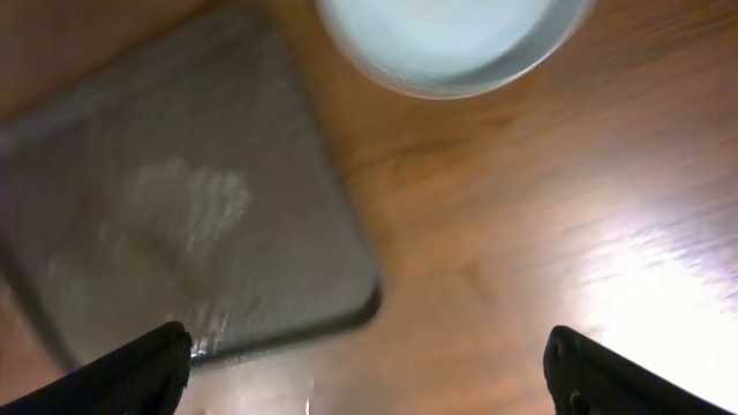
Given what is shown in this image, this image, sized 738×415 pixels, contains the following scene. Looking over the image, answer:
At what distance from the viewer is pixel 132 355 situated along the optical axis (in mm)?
74

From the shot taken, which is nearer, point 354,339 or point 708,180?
point 708,180

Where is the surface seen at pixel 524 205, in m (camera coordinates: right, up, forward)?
(0.131, 0.000, 0.309)

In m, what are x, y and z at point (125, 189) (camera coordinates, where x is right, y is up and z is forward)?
(-0.241, 0.016, 0.372)

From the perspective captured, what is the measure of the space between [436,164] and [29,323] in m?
0.506

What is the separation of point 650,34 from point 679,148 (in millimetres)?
87

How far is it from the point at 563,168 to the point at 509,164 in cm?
4.2

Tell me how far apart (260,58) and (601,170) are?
0.294m

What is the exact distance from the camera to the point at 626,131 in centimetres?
28.3

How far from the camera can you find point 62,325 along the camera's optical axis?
43.1 centimetres

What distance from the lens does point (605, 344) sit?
1.062 feet

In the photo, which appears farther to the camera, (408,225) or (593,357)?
(408,225)

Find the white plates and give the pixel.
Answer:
[444, 40]

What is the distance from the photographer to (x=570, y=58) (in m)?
0.279

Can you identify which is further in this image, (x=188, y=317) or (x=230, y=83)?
(x=188, y=317)

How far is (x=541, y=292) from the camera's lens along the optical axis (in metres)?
0.323

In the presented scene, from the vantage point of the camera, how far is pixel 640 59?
0.889 feet

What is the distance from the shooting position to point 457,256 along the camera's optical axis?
0.329 metres
